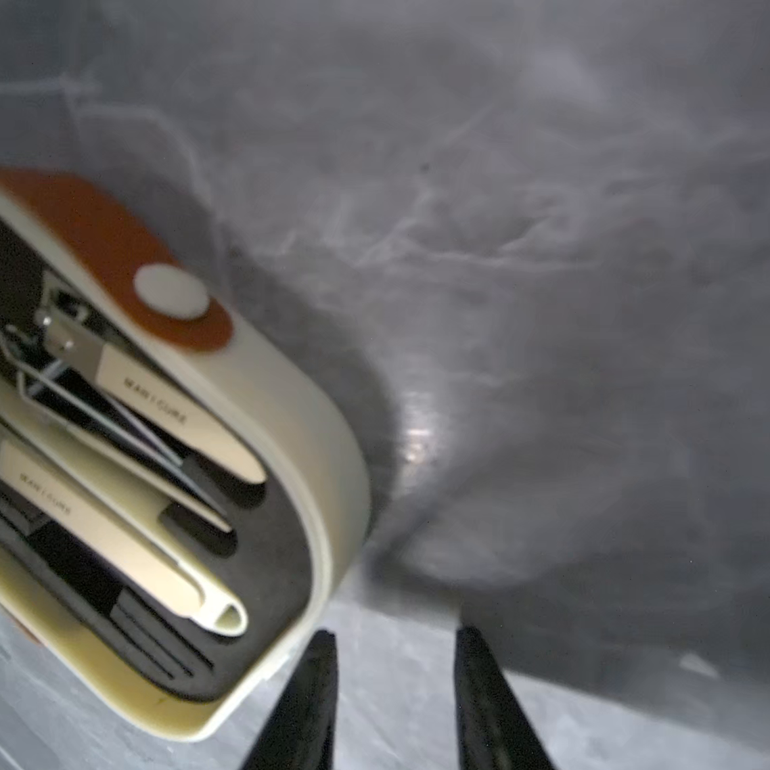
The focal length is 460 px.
How far apart sideways are the gripper tips and the cream case located at (30,325), and in what direction? (in inches) Return JSON. Use signs: + is left.
Answer: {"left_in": 3}
Would the cream case located at (30,325) remain out ahead of the end effector after it moves 0.4 inches forward? Return JSON.
Answer: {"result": true}
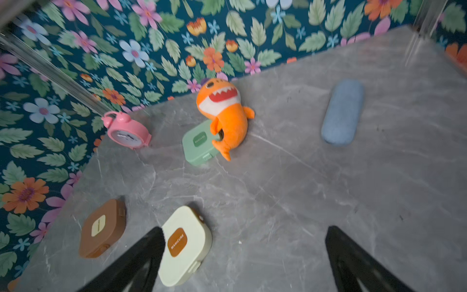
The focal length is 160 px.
How far apart sideways are the gripper tips and the label located at (177,241), and in what direction? (in inches) Return JSON. Use signs: + is left.
Answer: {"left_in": 5}
Would the label located at (177,241) remain out ahead of the end effector after it moves 10 inches forward? Return JSON.
Answer: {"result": false}
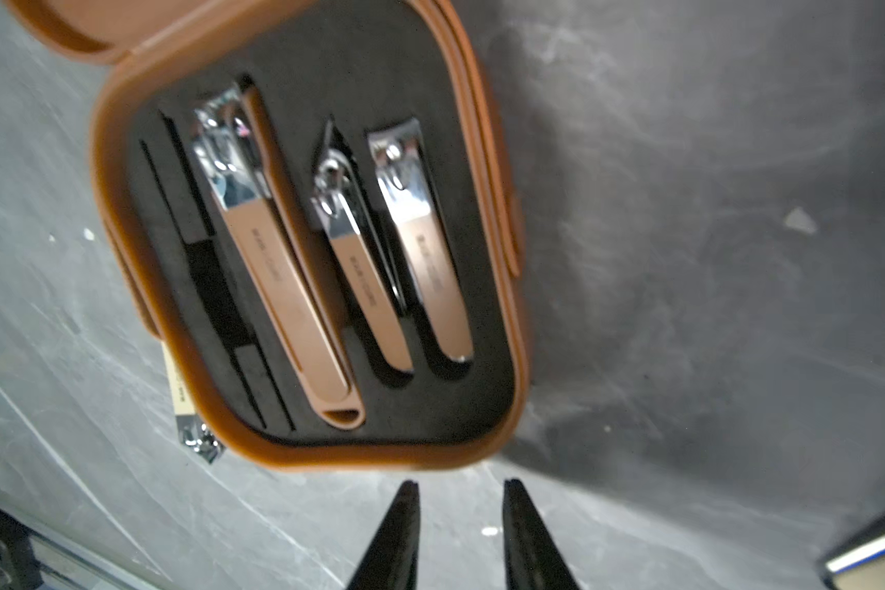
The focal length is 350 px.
Would the case located at (368,63) remain out ahead of the end effector after it moves 0.38 inches forward? Return JSON.
Answer: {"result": true}
